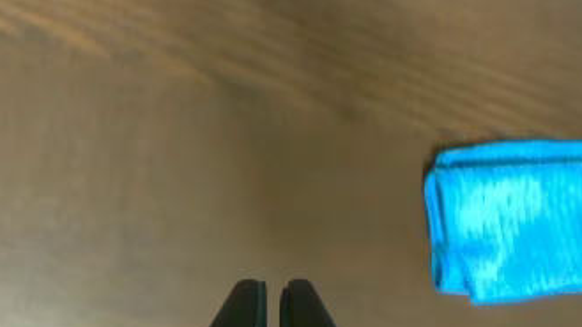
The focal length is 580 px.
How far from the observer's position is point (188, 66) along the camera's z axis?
0.387 meters

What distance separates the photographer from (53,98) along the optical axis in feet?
1.177

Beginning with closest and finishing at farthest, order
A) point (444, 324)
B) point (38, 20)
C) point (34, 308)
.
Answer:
point (34, 308) < point (38, 20) < point (444, 324)

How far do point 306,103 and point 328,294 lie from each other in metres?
0.130

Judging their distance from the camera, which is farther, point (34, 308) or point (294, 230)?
point (294, 230)

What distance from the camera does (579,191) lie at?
1.437 feet

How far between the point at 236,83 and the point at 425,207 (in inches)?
6.28

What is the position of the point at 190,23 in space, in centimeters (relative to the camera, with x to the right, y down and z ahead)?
(-7.1, -9.8, 39.3)

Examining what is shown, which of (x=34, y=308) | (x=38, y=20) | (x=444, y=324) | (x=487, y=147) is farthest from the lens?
(x=487, y=147)

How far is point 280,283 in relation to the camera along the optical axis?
1.239ft

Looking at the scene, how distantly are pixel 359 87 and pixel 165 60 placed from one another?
0.141 meters

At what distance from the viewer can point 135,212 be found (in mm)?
360

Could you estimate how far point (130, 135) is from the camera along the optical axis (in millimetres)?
368

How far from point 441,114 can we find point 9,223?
0.304m

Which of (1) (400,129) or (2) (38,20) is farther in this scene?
(1) (400,129)

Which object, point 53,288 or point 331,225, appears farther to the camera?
point 331,225

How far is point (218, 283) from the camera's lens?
0.367m

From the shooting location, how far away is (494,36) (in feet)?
1.515

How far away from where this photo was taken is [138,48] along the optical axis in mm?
380

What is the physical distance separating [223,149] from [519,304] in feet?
0.773

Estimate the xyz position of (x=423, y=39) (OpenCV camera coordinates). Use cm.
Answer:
(10.3, -9.6, 44.3)

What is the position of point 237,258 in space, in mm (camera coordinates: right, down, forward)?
(-34, 60, 373)

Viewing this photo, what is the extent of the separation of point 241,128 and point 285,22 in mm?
88
